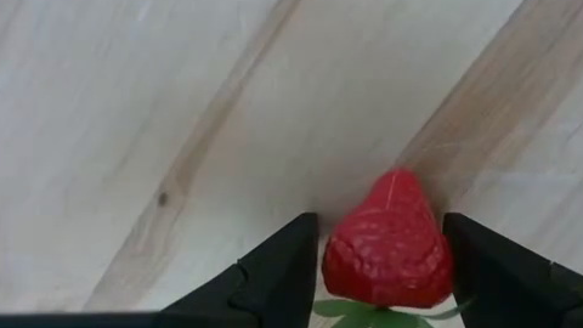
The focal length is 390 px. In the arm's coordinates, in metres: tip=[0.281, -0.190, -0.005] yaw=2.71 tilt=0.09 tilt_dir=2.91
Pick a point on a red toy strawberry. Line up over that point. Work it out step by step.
Red toy strawberry: pixel (389, 252)
Spot straight below the gripper: (383, 233)
Offset right in the picture ≈ -0.002 m
Offset up in the picture ≈ 0.007 m (measured in the arm's xy plane; from this camera angle, the point appears below the landing spot)
Picture right, in the arm's axes = (cos(yaw), sin(yaw)) = (cos(2.71), sin(2.71)) = (-0.908, 0.418)
Picture up, in the arm's axes = (-sin(yaw), cos(yaw)) = (-0.418, -0.908)
Move = offset right × picture right + offset up × picture up = -0.002 × (-0.908, 0.418) + 0.007 × (-0.418, -0.908) = (-0.001, -0.007) m
Goal = tip + move = (0.281, -0.190) + (-0.001, -0.007) = (0.280, -0.197) m
Length of the move = √((-0.001)² + (-0.007)²) = 0.007 m
Lined up already (within 0.02 m)? 0.007 < 0.02, so yes
